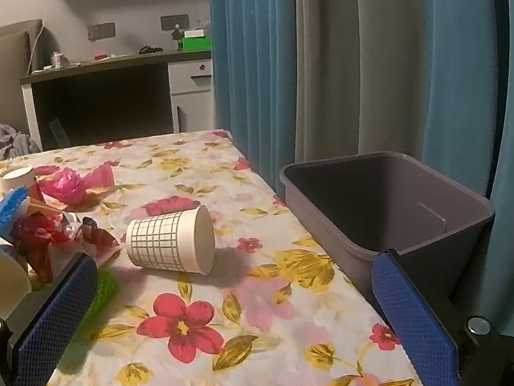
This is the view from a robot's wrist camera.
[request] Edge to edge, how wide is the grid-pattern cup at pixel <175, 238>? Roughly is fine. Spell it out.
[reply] Six centimetres
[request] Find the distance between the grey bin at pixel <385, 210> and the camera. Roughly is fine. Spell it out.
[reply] Fifty-three centimetres
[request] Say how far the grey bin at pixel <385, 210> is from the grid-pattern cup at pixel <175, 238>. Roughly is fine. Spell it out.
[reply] Thirty-nine centimetres
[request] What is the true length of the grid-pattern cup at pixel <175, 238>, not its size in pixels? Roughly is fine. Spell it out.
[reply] Nine centimetres
